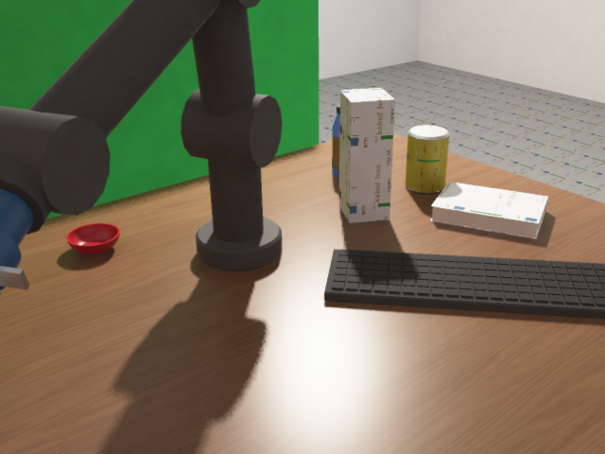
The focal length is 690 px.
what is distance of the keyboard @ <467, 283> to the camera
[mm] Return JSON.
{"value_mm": 933}
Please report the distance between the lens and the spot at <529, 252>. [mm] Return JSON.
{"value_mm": 1048}
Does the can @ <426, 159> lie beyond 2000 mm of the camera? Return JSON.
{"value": false}
